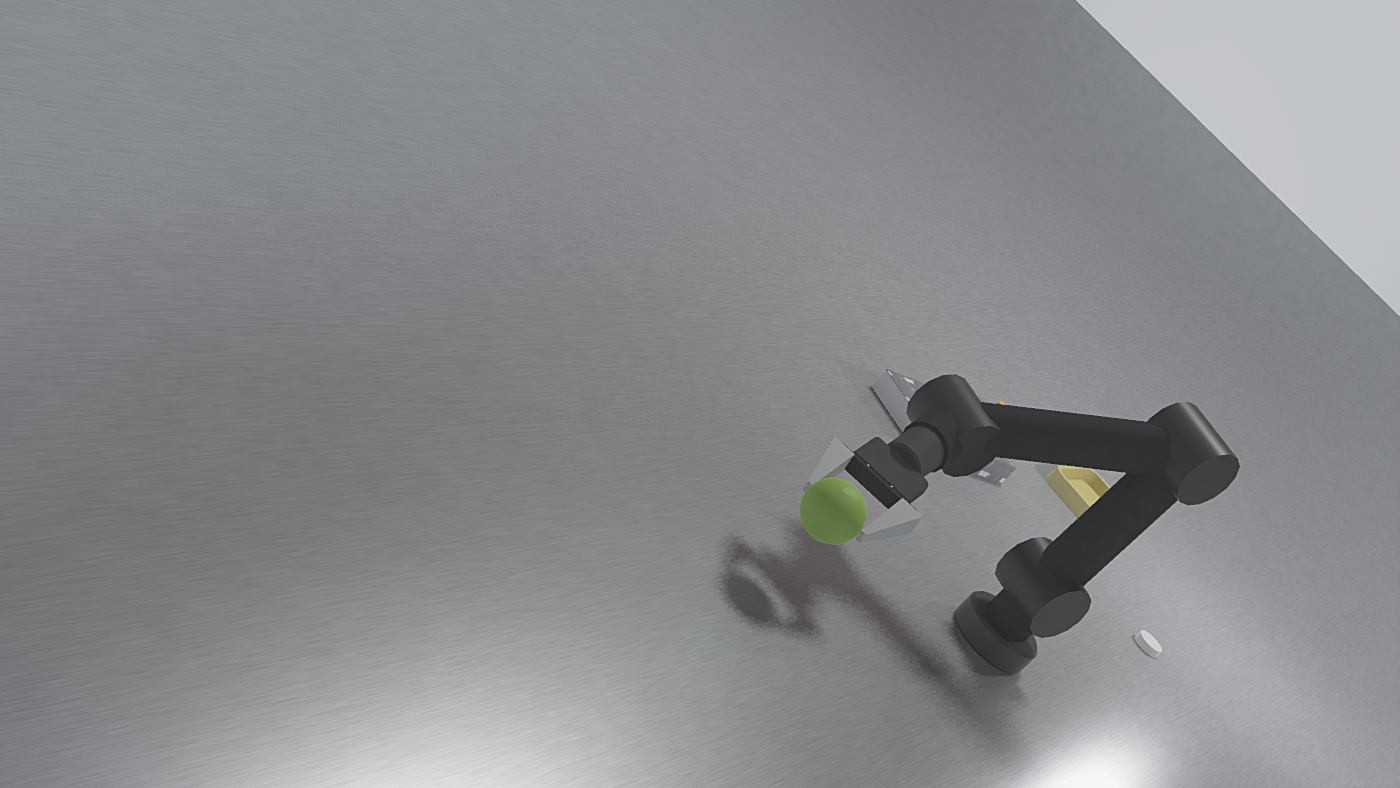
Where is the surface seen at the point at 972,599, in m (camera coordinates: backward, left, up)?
(-2.412, -0.317, -0.239)

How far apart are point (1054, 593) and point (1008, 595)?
0.07 meters

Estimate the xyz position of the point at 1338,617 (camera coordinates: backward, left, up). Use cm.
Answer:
(-356.2, -109.7, -38.4)

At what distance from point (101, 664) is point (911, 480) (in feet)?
3.42

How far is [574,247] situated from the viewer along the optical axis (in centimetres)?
249.2

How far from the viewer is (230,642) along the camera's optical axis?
1.49 m

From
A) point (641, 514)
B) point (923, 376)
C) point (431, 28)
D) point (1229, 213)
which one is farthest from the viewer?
point (1229, 213)

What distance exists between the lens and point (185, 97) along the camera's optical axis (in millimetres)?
2095

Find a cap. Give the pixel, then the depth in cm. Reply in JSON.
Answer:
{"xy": [1148, 643], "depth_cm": 277.3}

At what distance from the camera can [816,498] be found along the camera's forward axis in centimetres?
210.6

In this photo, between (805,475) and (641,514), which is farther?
(805,475)

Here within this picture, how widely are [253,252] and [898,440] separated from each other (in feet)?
2.37

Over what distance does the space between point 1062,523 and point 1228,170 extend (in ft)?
13.50

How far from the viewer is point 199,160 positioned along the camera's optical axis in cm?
201.4

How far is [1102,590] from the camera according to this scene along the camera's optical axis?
9.339ft

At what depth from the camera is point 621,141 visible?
2.90 m

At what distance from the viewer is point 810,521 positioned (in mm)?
2109

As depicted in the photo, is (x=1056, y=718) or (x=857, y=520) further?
(x=1056, y=718)
